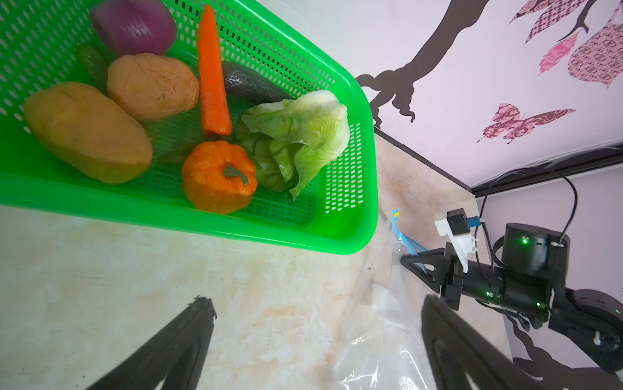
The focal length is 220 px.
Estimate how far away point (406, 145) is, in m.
0.636
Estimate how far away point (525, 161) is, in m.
0.701
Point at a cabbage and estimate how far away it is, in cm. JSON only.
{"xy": [297, 132], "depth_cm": 23.5}
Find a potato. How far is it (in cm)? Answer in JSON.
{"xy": [81, 126], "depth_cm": 16.9}
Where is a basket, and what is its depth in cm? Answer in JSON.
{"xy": [329, 220], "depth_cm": 32.8}
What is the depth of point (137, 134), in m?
0.193
